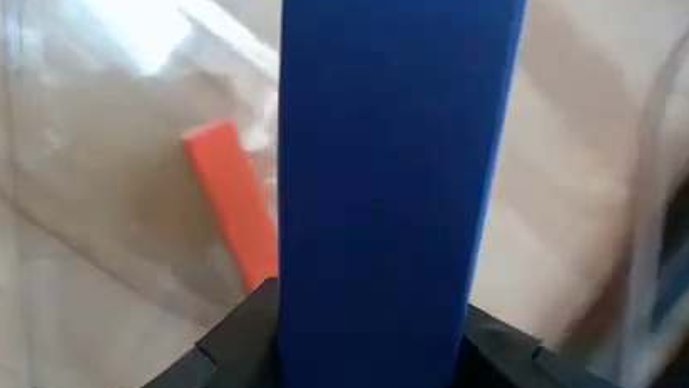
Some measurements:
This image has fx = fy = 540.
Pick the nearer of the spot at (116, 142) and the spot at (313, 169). The spot at (313, 169).
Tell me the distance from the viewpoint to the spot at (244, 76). It's roughly 181 mm from the lens.
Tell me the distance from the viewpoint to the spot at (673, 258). The spot at (673, 258) sits about 235 mm away.
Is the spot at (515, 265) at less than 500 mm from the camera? Yes.
